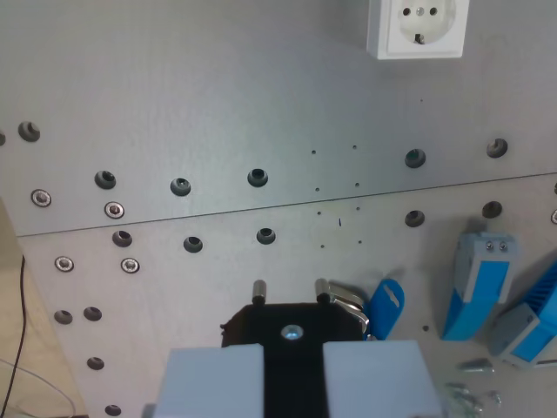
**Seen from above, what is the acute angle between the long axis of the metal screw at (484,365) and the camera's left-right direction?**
2°

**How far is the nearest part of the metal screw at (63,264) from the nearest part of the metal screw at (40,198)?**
5.5 cm

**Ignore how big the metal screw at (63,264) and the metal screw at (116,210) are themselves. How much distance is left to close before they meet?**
6.4 cm

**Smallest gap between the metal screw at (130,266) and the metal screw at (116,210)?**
4.5 cm

